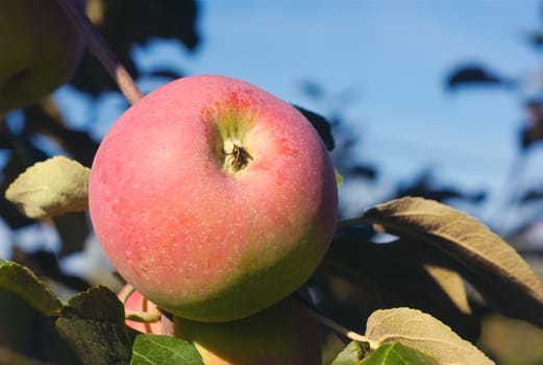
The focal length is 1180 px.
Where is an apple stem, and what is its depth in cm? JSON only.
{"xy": [335, 324], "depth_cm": 37.2}
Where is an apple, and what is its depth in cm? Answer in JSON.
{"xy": [214, 198], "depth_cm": 33.9}
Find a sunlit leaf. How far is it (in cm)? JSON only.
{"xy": [51, 188], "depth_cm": 38.0}
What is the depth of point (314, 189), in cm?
35.0
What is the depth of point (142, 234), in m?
0.341
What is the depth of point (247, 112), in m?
0.362
